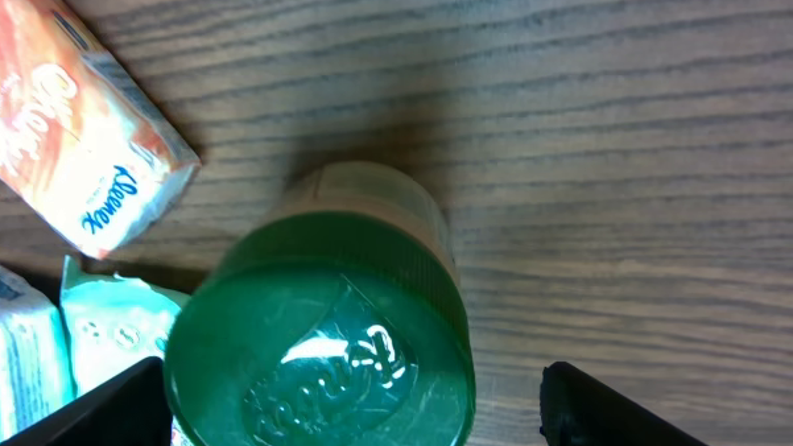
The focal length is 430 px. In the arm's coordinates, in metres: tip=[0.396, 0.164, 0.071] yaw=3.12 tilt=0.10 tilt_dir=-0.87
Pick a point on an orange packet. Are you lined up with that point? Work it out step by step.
Orange packet: at (56, 118)
Going straight down, the gripper lands at: (366, 383)
Gap right in the image: about -0.099 m
Gap up in the image: about 0.052 m
Image right, in the arm's axes = (cos(yaw), sin(yaw)) = (cos(3.12), sin(3.12)) = (-1.000, 0.022)
Image up, in the arm's axes = (-sin(yaw), cos(yaw)) = (-0.022, -1.000)
Move = gap right * image right + gap up * image up = -0.099 * (-1.000, 0.022) + 0.052 * (-0.022, -1.000) = (0.098, -0.054) m
Goal = tip + move = (0.396, 0.164) + (0.098, -0.054) = (0.494, 0.110) m
Length of the move = sqrt(0.098^2 + (-0.054)^2) = 0.112 m
Lined up (within 0.02 m)? 0.112 >= 0.02, so no
